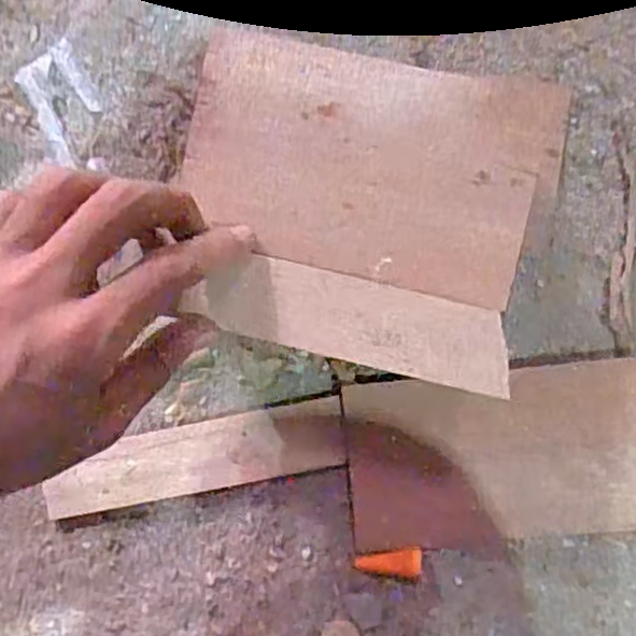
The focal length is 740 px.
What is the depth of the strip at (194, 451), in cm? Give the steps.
Endpoints: (42, 489), (343, 428)
Actual span ≈ 16.1 cm
Span in pixels = √((343 - 42)² + (489 - 428)²) = 307 px
Depth = focal length · actual span / span in pixels = 740 · 16.1 / 307 = 38.8 cm
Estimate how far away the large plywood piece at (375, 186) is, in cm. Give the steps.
Endpoints: (196, 106), (557, 184)
Actual span ≈ 15.3 cm
Span in pixels = √((557 - 196)² + (184 - 106)²) = 369 px
Depth = focal length · actual span / span in pixels = 740 · 15.3 / 369 = 30.7 cm
